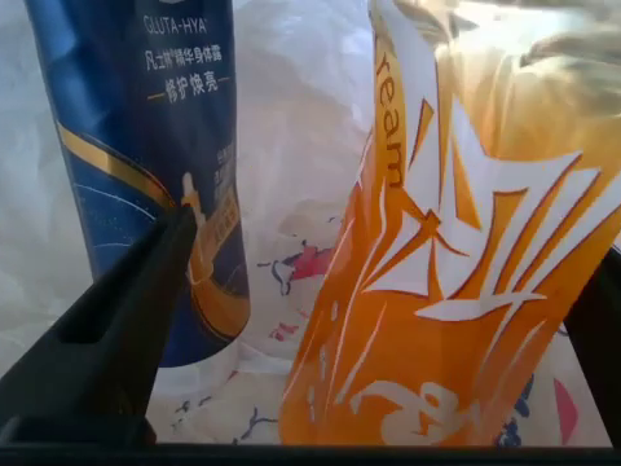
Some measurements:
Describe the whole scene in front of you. A dark blue tube with gold bands and Chinese text stands on its white cap at the left, and a glossy orange packet with large white characters is at the right. Dark gripper fingers reach in from both sides of the view. The surface and backdrop are pale, with pink and blue patterns showing in places.
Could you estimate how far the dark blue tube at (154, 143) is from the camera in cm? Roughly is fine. 13 centimeters
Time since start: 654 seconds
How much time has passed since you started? 654 seconds
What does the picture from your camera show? A shiny orange packet with white lettering is between dark gripper fingers, with a dark blue tube standing beside it on a pale patterned surface.
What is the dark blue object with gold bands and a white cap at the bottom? A tube of body lotion
